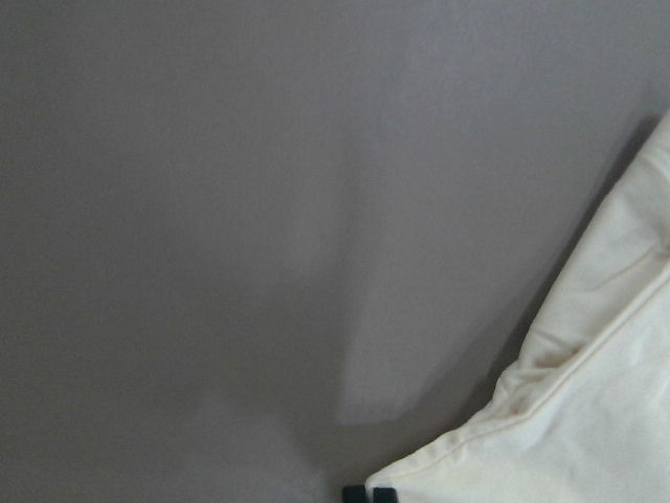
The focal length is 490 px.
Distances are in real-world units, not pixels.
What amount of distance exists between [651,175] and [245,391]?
17.1 centimetres

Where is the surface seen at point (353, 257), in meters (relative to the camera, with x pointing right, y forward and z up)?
(0.006, 0.170, -0.001)

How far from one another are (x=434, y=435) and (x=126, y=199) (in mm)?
135

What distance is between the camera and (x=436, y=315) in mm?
180

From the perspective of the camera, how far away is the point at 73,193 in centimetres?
14.7

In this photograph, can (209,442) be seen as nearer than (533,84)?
Yes

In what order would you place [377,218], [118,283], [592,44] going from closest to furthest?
[118,283] → [377,218] → [592,44]

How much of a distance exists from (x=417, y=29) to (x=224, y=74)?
0.071 metres

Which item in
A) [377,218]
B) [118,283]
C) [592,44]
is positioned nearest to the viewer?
[118,283]

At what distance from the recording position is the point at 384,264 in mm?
174

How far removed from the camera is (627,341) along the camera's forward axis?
0.176 meters

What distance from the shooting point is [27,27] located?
142 millimetres

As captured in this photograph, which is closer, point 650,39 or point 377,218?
point 377,218

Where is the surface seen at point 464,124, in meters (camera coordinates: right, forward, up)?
(0.048, 0.180, 0.048)

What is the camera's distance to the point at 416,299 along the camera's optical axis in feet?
0.582

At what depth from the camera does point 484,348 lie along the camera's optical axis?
185mm

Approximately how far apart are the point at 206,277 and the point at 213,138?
4.5cm

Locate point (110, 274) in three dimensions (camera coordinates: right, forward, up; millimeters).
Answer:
(-69, 150, -6)

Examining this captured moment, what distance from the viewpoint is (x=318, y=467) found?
6.67 inches

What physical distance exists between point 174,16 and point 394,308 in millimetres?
120

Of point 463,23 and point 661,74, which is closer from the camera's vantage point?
point 463,23

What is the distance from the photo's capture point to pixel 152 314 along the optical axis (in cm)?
15.4
